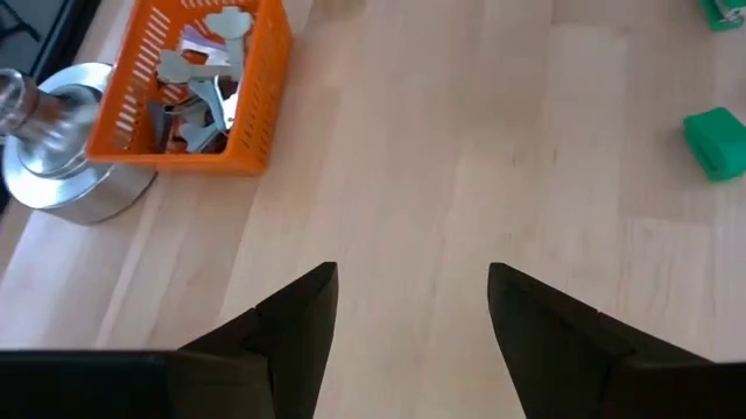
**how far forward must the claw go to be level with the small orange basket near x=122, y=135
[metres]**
0.173 m

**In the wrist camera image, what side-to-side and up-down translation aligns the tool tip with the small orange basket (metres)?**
0.192 m left and 0.017 m up

